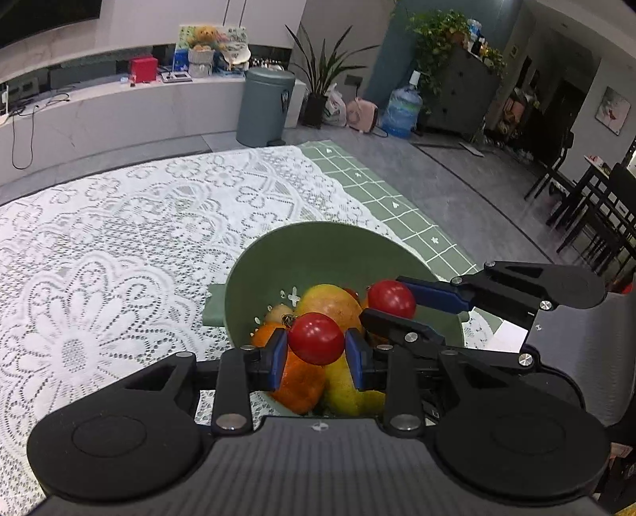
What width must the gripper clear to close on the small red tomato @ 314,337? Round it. Roughly 3cm
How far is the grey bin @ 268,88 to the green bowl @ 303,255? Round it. Roughly 124cm
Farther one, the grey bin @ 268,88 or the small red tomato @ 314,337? The grey bin
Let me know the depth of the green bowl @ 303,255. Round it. Roughly 29cm
